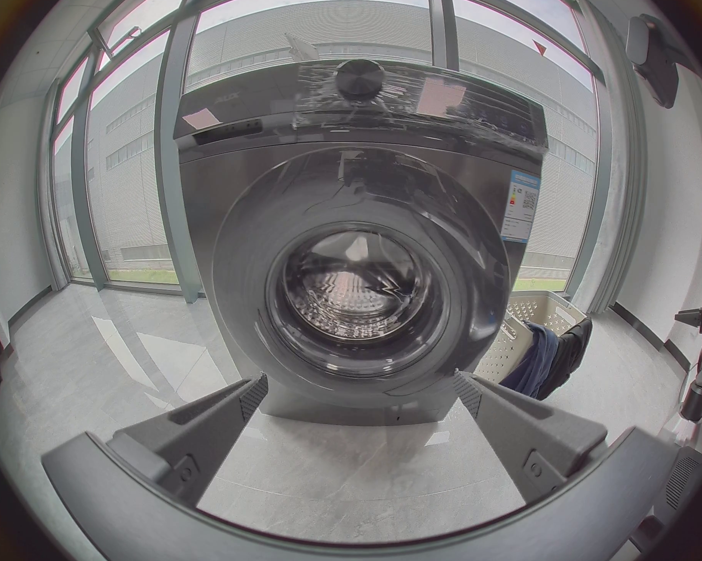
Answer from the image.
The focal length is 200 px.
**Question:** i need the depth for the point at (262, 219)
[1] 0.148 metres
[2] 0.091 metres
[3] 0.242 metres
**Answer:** [3]

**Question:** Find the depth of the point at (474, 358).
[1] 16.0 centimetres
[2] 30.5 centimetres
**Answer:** [2]

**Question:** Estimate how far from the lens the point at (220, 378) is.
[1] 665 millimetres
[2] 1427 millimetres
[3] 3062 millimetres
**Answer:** [1]

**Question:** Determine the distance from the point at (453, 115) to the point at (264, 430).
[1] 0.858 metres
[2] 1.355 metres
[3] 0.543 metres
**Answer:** [1]

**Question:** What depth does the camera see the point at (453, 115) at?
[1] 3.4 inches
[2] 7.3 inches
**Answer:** [2]

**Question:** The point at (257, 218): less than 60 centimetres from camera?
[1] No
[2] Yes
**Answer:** [2]

